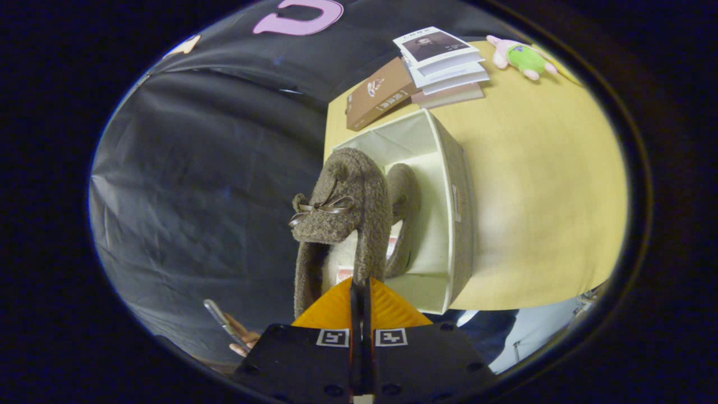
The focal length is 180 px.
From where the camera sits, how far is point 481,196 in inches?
11.24

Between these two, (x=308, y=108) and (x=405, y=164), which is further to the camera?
(x=308, y=108)

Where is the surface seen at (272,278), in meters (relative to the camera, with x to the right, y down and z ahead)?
(-0.344, 0.299, 0.586)

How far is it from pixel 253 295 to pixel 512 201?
2.684 feet

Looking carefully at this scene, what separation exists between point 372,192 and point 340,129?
574mm

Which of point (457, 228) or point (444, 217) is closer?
point (457, 228)

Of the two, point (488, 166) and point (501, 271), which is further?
point (488, 166)

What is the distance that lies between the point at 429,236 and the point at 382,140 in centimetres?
22.5

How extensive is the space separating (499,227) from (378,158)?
0.957 feet

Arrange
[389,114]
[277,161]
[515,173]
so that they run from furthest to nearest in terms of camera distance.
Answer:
[277,161]
[389,114]
[515,173]

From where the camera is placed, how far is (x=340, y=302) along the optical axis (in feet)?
0.34

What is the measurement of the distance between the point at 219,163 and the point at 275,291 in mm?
579

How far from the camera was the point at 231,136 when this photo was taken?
494mm

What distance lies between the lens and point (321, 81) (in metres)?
0.65

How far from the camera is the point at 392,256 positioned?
1.066 ft

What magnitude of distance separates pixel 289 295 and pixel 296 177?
1.809 feet

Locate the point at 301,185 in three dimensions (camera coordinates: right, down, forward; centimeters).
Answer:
(-25.2, -11.0, 71.1)

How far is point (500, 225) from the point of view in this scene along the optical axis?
255 mm

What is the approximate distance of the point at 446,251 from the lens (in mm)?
313

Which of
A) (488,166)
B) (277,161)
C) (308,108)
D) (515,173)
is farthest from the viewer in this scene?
(308,108)

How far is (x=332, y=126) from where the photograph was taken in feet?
2.18

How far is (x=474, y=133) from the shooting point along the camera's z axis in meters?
0.30

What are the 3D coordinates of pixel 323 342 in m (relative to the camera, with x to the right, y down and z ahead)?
(-0.017, 0.065, 0.057)
